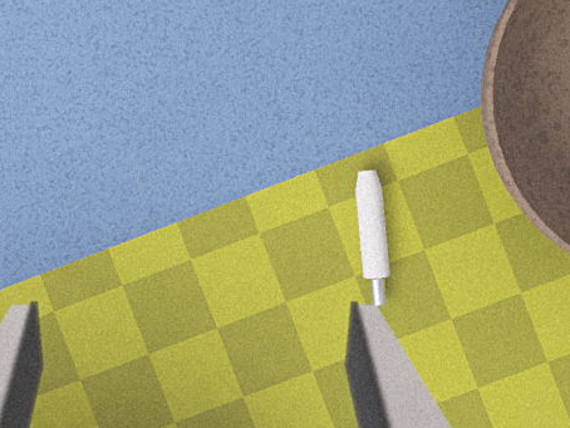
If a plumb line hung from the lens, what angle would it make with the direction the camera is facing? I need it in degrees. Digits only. 6
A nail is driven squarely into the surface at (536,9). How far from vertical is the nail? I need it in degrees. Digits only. 51
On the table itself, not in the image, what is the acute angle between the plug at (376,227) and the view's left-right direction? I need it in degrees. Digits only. 85
